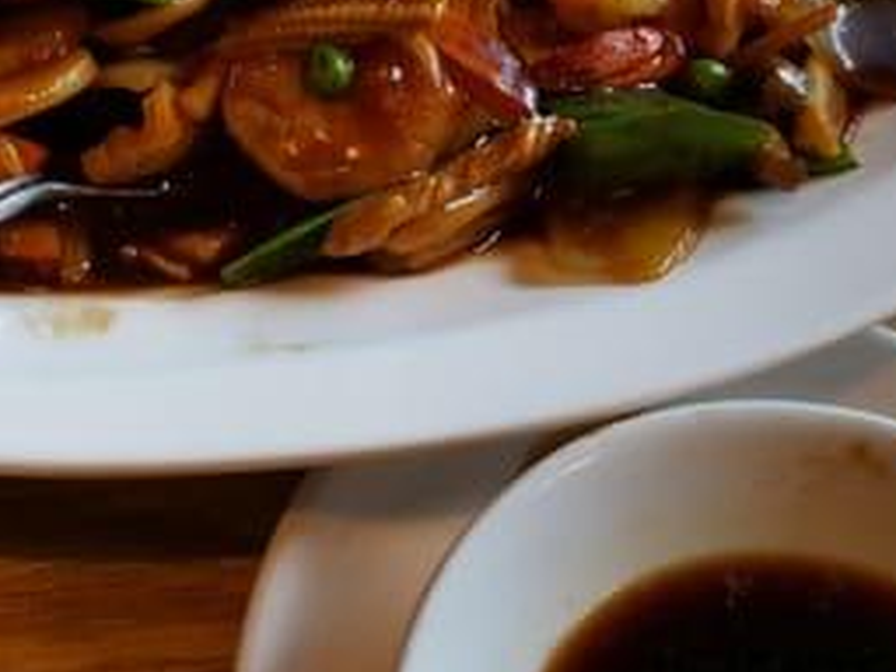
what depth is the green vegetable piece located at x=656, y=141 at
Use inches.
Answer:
18.0 inches.
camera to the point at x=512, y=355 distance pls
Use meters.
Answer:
0.418 meters.
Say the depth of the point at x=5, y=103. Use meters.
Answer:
0.469 meters.
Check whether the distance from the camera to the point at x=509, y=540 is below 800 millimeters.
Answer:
Yes.
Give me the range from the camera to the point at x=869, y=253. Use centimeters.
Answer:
43.1 centimeters.
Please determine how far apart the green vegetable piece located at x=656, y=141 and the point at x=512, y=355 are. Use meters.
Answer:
0.057 meters.
